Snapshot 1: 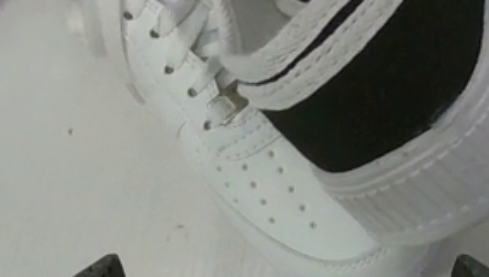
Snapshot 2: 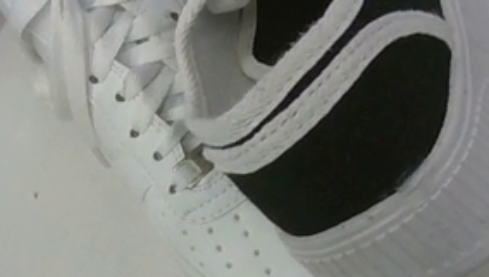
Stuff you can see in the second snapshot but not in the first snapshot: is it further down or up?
up
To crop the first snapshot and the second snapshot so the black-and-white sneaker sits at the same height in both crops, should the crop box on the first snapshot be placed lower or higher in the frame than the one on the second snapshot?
higher
